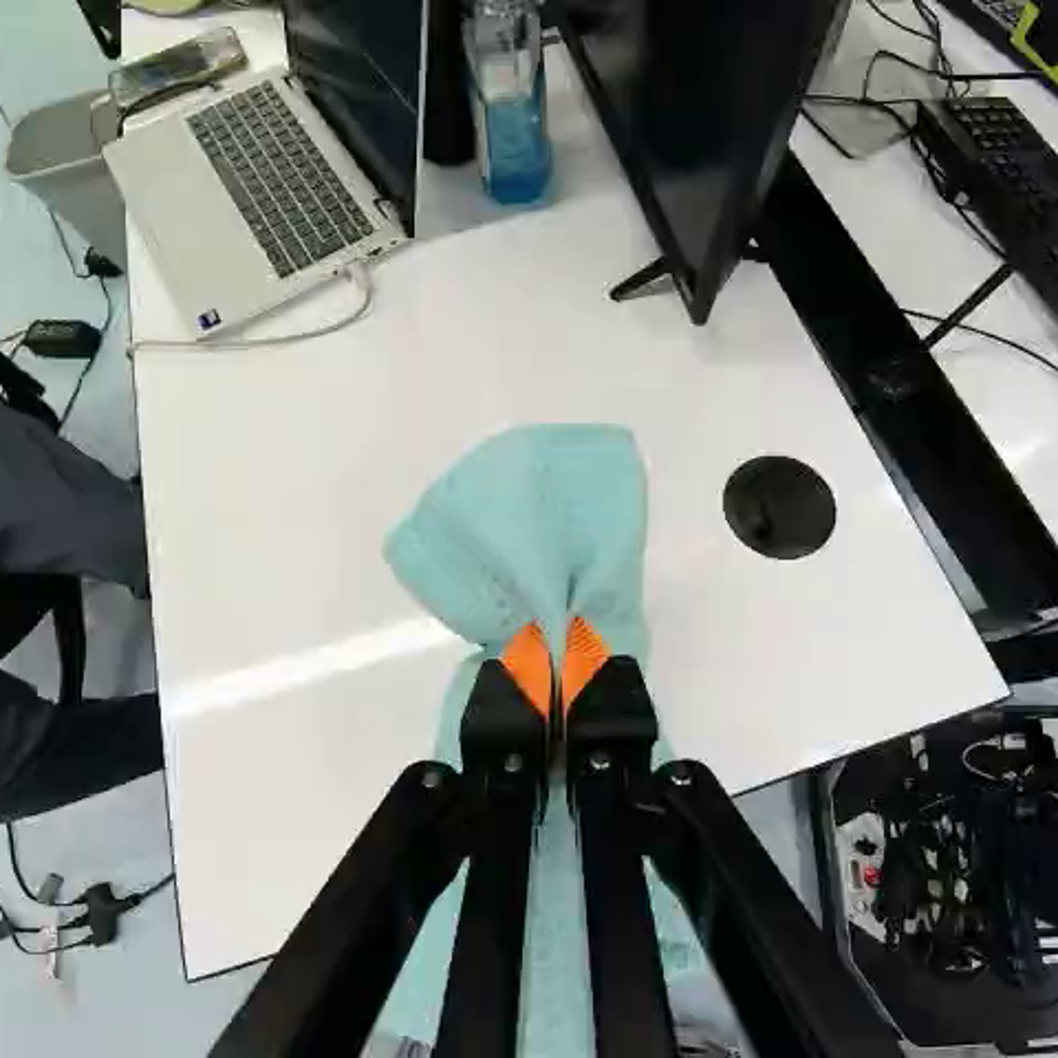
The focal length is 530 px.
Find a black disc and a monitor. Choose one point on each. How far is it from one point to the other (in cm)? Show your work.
Black disc: pixel (783, 505), depth ≈ 42.5 cm
Monitor: pixel (699, 135), depth ≈ 34.7 cm
Gap in the image plane ≈ 25.6 cm
Depth gap = 42.5 − 34.7 = 7.8 cm
Distance = √(gap in the image plane² + depth gap²) = √(25.6² + 7.8²) = 26.8 cm
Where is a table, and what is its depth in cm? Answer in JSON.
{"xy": [309, 505], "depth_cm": 43.5}
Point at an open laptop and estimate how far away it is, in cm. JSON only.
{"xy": [278, 188], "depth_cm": 53.1}
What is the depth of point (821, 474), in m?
0.436
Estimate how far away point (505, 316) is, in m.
0.492
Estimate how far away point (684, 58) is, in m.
0.339
